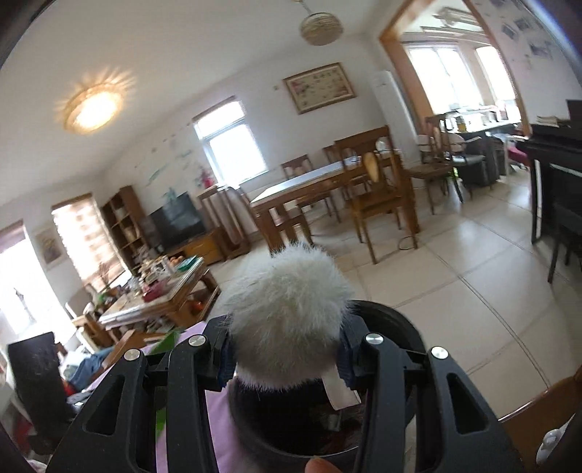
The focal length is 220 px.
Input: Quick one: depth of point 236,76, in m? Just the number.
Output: 2.877
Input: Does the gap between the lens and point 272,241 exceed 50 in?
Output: yes
